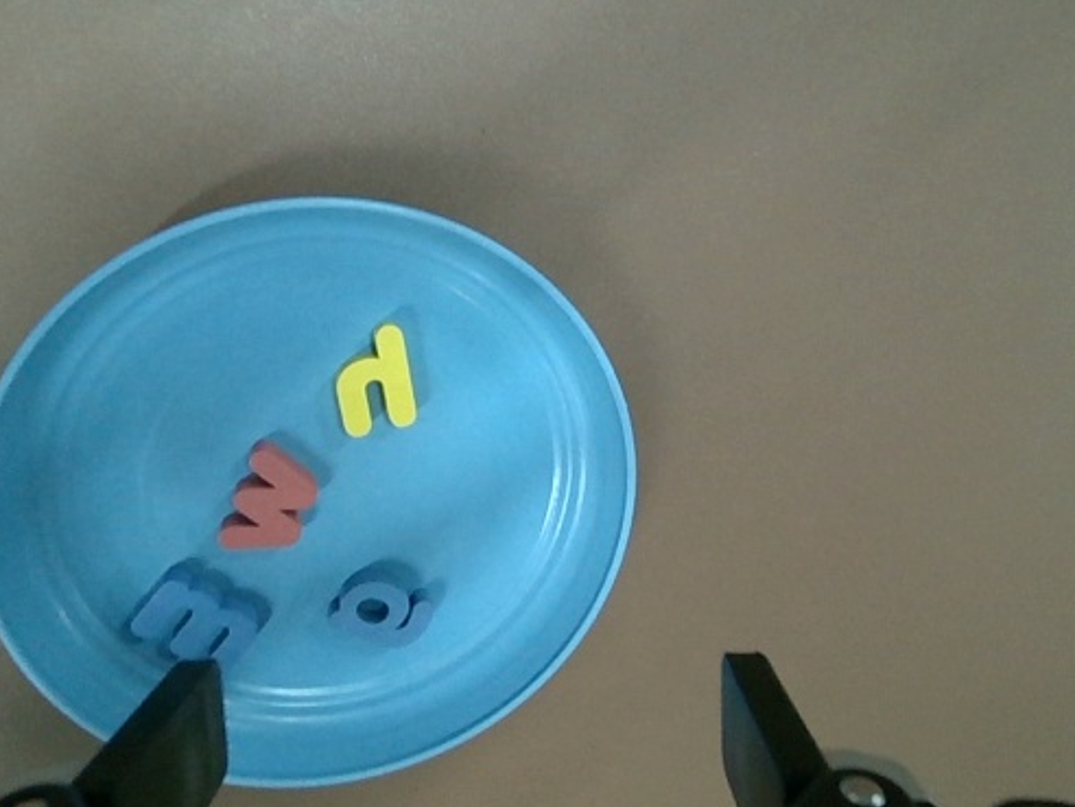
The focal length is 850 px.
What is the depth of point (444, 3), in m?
0.245
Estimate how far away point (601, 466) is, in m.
0.285
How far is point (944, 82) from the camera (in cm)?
29.5
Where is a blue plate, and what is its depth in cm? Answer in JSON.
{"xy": [208, 344], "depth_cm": 25.3}
